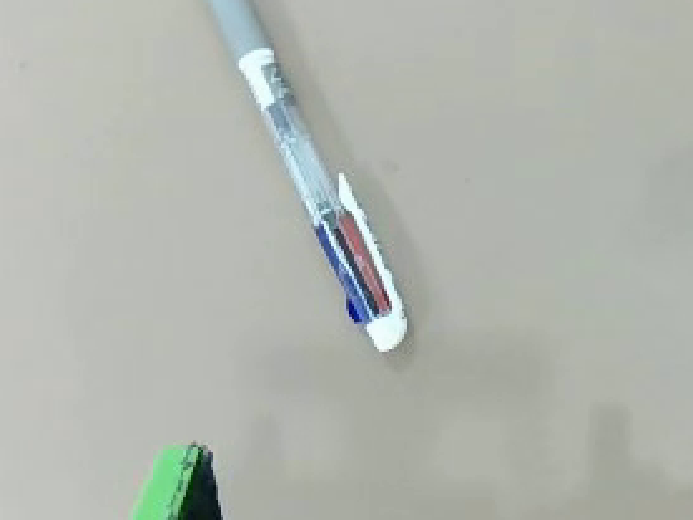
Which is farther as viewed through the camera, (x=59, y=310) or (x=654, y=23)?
(x=59, y=310)

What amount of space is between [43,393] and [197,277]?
2.58 inches

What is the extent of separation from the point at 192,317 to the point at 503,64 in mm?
117

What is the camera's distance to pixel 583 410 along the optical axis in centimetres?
24.0

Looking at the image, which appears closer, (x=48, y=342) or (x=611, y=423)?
(x=611, y=423)

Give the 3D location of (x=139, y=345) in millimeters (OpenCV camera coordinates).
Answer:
(-63, 26, 272)

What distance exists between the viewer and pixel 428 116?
0.256 metres

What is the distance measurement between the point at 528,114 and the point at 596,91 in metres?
0.020

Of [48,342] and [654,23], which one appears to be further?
[48,342]

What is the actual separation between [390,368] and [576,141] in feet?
0.268

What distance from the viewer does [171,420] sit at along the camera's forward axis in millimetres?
269

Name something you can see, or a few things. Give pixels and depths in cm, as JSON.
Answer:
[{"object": "white pen", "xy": [300, 136], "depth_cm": 25.9}]

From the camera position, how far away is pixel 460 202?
0.827 ft

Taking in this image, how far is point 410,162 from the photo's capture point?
0.256 meters

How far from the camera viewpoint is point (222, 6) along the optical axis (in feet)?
0.868

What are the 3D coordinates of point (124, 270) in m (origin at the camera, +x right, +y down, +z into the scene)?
(-0.068, 0.003, 0.275)

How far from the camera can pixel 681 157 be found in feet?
0.781

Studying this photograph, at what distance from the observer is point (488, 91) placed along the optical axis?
25.2 centimetres
